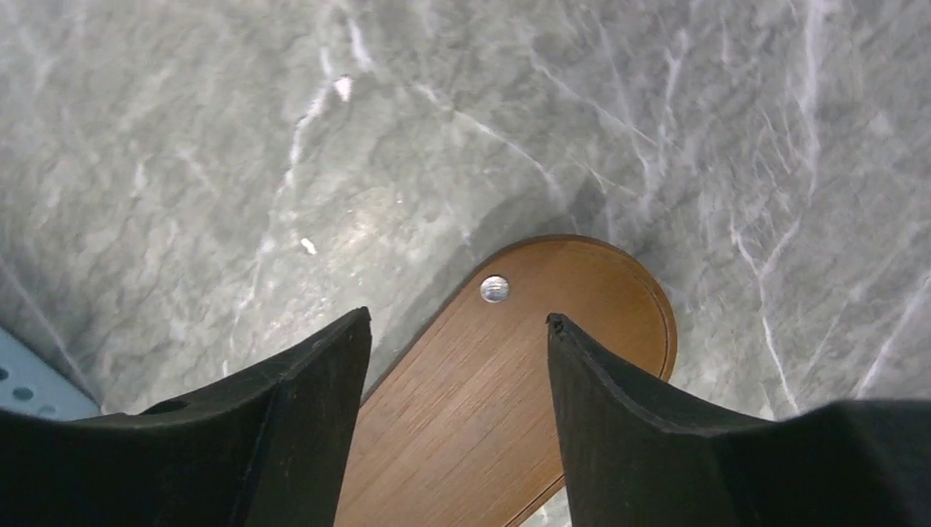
Measured against the claw, the blue slatted plastic basket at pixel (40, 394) lies left.
